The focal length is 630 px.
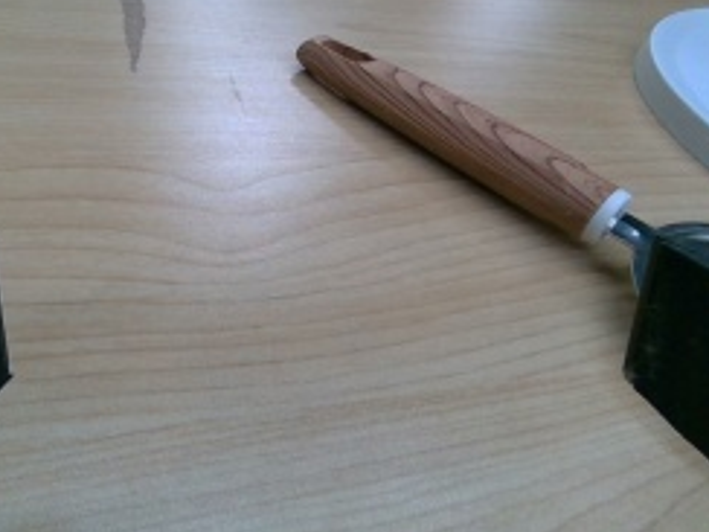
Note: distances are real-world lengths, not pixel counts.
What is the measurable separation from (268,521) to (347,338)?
0.049 m

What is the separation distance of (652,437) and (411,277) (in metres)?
0.066

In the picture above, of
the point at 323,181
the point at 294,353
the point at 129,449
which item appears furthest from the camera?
the point at 323,181

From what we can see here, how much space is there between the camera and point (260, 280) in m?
0.160

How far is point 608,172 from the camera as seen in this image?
0.237 meters

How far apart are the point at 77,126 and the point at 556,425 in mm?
156

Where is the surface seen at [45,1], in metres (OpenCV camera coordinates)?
(-0.122, -0.105, 0.230)

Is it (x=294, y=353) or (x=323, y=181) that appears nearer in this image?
(x=294, y=353)

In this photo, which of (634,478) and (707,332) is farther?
(634,478)

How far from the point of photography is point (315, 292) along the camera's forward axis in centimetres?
16.3

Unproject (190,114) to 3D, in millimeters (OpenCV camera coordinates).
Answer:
(-54, -50, 201)

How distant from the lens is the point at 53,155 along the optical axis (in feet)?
0.565

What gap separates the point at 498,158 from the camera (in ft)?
0.652

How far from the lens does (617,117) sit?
26.8 cm

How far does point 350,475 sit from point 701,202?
0.172 metres

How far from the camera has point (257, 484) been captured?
12.4cm

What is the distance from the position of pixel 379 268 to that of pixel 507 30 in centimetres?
18.3

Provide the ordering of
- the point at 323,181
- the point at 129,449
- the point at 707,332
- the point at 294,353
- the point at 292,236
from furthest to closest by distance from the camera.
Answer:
the point at 323,181 → the point at 292,236 → the point at 294,353 → the point at 129,449 → the point at 707,332

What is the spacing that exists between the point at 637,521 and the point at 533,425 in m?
0.026

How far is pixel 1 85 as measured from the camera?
0.189 metres

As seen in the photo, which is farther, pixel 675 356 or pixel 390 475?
pixel 390 475

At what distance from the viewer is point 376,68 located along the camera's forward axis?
21.9 cm

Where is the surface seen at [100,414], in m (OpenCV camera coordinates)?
(-0.052, 0.031, 0.124)
